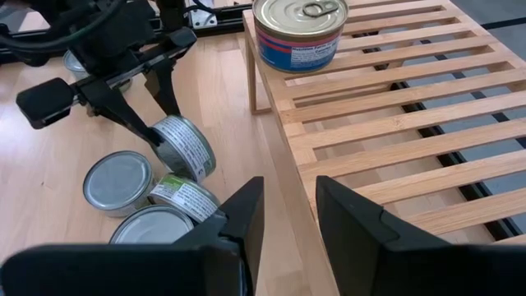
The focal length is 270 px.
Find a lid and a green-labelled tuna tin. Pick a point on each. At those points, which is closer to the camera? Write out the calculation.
Lid: pixel (117, 180), depth ≈ 34.5 cm
Green-labelled tuna tin: pixel (177, 191), depth ≈ 27.8 cm
Compare the depths: 27.8 < 34.5
Closer to the camera: green-labelled tuna tin
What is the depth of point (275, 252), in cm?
32.7
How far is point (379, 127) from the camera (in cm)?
22.0
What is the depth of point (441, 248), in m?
0.04
